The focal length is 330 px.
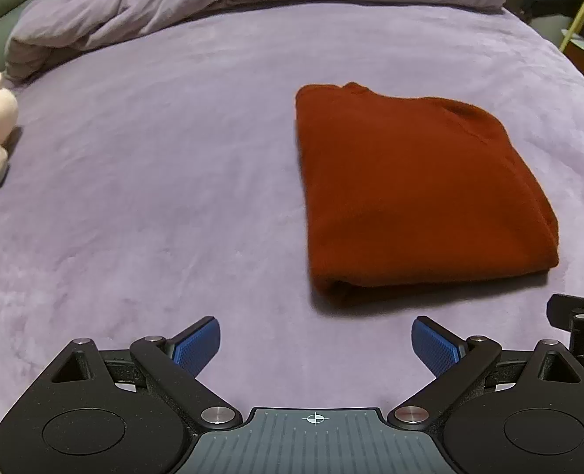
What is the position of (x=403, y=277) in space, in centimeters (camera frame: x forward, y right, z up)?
(21.5, 7.6, -2.8)

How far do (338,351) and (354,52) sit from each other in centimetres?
47.6

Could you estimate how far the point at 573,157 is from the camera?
1.005ft

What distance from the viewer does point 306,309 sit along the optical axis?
0.243 metres

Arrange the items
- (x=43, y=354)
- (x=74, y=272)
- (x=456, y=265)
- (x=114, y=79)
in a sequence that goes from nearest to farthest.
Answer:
(x=456, y=265) → (x=43, y=354) → (x=74, y=272) → (x=114, y=79)

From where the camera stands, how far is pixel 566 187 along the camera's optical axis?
28.0 centimetres

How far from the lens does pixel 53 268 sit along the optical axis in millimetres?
294

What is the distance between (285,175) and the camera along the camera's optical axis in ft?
1.080

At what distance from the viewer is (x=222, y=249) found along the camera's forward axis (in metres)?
0.285

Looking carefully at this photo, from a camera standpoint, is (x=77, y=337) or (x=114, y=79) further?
(x=114, y=79)

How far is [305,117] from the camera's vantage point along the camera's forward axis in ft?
1.027

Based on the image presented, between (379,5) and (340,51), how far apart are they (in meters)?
0.338

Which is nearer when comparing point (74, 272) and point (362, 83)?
point (74, 272)

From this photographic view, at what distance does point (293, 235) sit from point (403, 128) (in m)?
0.144

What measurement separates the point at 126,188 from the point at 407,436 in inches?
15.02

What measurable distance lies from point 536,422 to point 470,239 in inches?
7.56

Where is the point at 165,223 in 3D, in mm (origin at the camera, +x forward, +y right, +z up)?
(311, -127, 14)

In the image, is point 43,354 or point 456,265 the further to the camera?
point 43,354

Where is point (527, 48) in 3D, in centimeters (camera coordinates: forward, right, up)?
(49.1, 50.5, 42.0)

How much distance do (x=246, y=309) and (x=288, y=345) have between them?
1.77 inches

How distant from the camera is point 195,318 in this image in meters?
0.250

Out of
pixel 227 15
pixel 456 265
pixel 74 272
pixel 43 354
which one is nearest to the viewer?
pixel 456 265

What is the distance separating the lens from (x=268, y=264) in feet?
0.888
